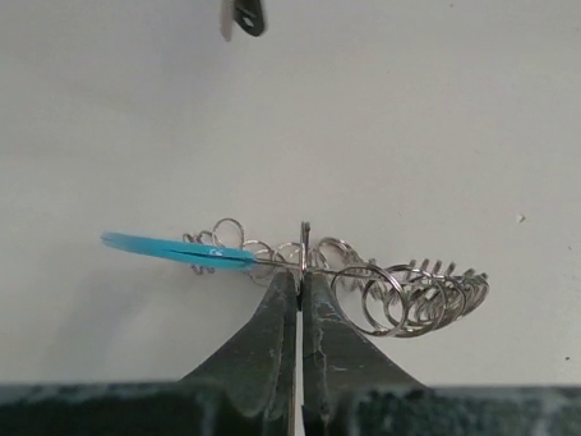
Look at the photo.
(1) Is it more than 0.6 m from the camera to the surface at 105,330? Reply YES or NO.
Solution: NO
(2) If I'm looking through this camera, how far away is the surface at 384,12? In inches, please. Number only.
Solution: 14.3
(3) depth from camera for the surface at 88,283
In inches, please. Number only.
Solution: 12.6
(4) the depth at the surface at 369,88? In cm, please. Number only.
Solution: 34.1
